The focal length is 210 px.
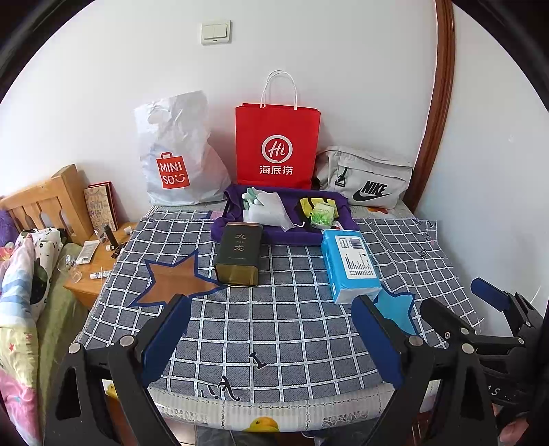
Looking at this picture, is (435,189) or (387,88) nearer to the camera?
(387,88)

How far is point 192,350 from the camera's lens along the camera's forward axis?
0.293 metres

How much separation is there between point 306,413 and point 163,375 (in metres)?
0.228

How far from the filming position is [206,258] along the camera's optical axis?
0.444 m

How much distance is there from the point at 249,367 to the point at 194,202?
1.510 ft

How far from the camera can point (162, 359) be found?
0.074 m

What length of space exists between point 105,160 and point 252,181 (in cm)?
61.9

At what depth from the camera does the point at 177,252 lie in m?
0.452

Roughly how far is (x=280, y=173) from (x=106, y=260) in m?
0.704

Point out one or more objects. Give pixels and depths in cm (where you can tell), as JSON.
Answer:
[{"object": "purple fabric tray", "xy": [219, 230]}, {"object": "blue tissue pack", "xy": [350, 264], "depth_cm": 38.2}, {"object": "wooden bedside stand", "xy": [92, 264], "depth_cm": 59.0}, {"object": "white Miniso bag", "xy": [178, 154], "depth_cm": 45.2}, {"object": "dark tea tin", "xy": [238, 253], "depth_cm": 38.0}, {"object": "grey Nike pouch", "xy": [367, 182], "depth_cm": 59.7}]

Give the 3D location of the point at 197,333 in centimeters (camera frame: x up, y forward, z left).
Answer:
(-16.1, 31.6, 12.4)

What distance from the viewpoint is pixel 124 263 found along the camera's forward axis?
399mm

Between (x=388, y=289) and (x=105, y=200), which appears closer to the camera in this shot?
(x=388, y=289)

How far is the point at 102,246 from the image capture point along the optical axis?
0.661 metres

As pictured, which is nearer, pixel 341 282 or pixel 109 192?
pixel 341 282

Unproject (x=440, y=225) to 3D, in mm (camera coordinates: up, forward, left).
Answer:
(51, 625, -659)

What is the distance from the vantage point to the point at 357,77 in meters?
0.496

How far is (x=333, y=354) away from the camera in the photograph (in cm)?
30.5
